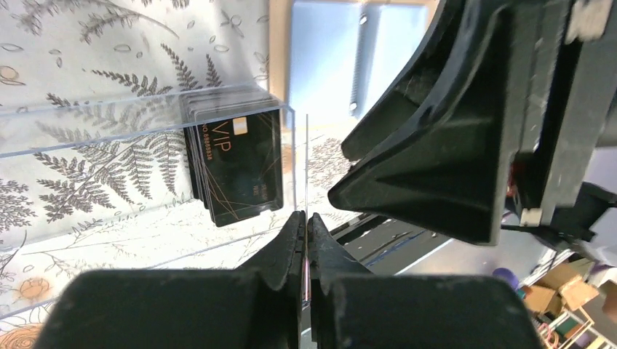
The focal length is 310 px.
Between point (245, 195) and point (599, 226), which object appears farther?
point (599, 226)

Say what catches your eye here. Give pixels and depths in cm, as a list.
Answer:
- cards [236,171]: 21.2 cm

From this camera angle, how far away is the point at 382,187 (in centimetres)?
14.1

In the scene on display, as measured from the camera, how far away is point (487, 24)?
0.080 meters

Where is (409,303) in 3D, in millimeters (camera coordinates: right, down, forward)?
(10, 13, 32)

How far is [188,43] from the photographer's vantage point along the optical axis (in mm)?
203

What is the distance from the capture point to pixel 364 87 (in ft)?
0.894

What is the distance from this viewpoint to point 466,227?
5.14 inches

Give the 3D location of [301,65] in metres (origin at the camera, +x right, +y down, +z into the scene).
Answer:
(-0.006, -0.086, 0.237)

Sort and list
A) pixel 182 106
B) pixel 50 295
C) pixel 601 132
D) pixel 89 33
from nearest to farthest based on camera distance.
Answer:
1. pixel 601 132
2. pixel 89 33
3. pixel 182 106
4. pixel 50 295

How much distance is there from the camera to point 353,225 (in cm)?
37.7

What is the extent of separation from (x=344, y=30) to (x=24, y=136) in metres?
0.224

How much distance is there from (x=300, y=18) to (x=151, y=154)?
0.144m

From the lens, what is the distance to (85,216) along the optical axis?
0.736ft

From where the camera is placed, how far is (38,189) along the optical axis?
0.203m

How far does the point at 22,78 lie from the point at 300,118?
0.179 m

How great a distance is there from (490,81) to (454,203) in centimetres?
5.5

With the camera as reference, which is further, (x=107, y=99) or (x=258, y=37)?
(x=258, y=37)
